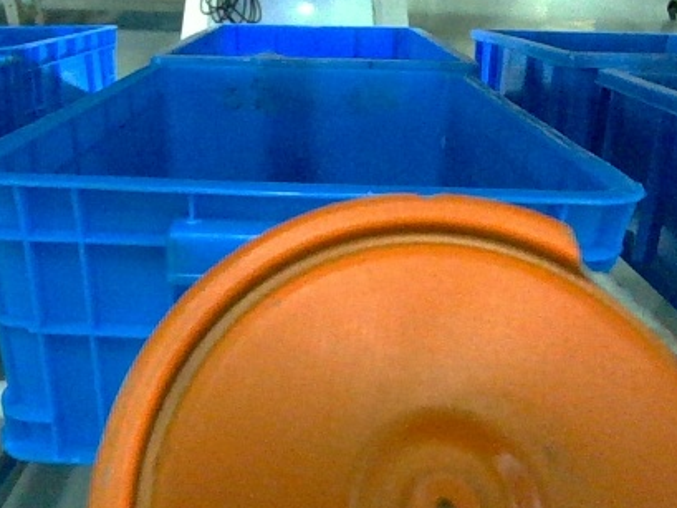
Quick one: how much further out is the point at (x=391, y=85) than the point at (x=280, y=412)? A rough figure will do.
I'd say 577 mm.
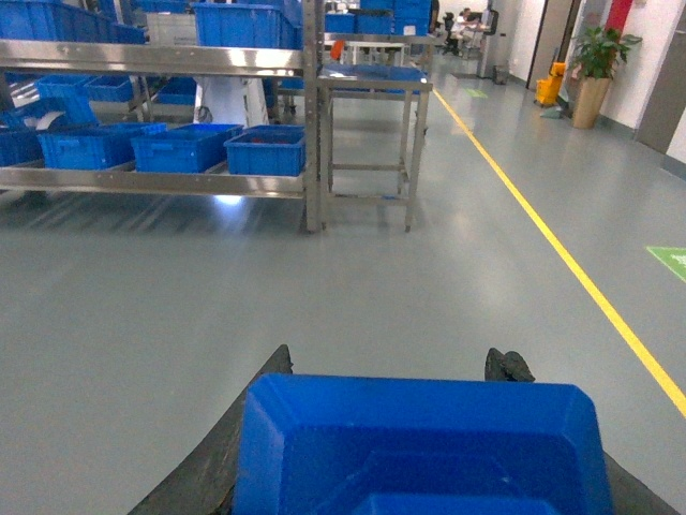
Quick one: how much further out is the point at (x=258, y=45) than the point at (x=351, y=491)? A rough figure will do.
I'd say 1701 mm.
